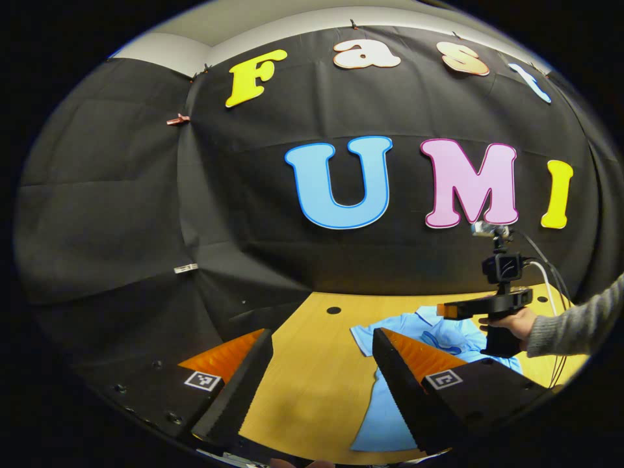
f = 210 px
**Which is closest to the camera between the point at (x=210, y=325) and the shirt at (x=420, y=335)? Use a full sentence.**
The point at (x=210, y=325) and the shirt at (x=420, y=335) differ in depth, and the closer of them is the shirt at (x=420, y=335).

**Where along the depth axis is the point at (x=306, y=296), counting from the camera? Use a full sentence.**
The point at (x=306, y=296) appears at a camera distance of 33.0 inches.

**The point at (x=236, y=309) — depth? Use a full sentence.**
The range from the camera to the point at (x=236, y=309) is 31.3 inches.

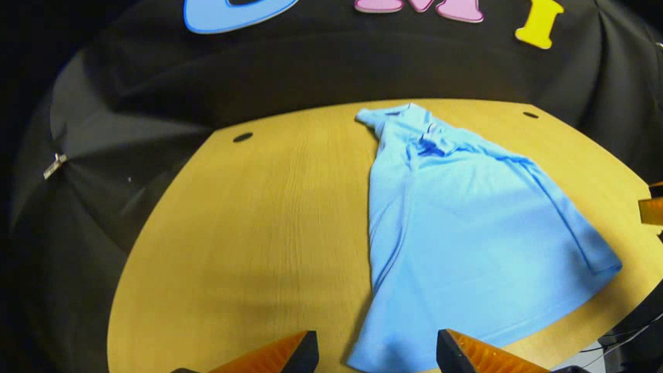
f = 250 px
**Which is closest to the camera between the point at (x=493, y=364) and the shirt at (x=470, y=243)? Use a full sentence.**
The point at (x=493, y=364) and the shirt at (x=470, y=243) differ in depth, and the closer of them is the point at (x=493, y=364).

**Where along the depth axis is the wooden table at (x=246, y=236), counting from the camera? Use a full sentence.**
The wooden table at (x=246, y=236) appears at a camera distance of 12.2 inches.

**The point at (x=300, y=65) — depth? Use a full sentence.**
The range from the camera to the point at (x=300, y=65) is 21.5 inches.

